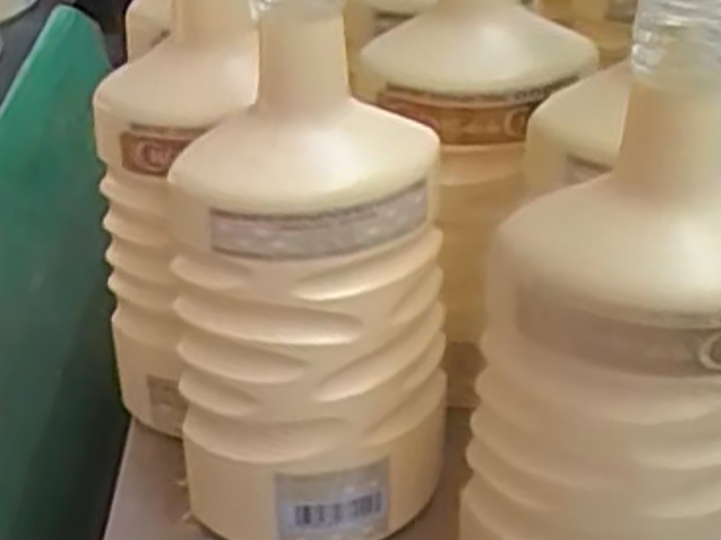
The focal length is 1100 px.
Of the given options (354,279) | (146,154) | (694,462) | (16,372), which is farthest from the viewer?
(16,372)

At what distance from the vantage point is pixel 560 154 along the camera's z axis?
407 mm

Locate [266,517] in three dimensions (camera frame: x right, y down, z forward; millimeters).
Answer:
(-38, 100, 446)

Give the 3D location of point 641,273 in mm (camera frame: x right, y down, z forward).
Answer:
(81, 1, 325)

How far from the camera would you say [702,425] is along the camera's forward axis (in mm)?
342

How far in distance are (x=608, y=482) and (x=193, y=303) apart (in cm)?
15.7

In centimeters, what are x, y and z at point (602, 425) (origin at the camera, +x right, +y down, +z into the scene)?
(7.6, 4.9, 35.4)

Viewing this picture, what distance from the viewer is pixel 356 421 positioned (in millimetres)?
421

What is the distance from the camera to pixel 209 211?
37.5 centimetres

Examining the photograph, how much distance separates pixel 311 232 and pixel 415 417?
111 mm

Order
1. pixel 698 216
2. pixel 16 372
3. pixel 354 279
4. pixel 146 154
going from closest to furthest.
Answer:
1. pixel 698 216
2. pixel 354 279
3. pixel 146 154
4. pixel 16 372

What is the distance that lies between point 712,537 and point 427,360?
12.4cm

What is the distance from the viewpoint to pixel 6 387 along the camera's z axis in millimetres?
683

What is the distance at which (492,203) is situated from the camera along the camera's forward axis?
469mm

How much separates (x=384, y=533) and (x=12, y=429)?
29.6 cm

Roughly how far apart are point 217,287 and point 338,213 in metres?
0.055

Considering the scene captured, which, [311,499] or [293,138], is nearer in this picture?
[293,138]

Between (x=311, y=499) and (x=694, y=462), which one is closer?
(x=694, y=462)

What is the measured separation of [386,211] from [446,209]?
4.04 inches

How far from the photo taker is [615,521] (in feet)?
1.204

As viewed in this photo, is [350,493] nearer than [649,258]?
No

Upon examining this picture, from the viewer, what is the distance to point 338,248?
380 mm

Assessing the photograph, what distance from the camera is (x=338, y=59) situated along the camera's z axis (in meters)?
0.374
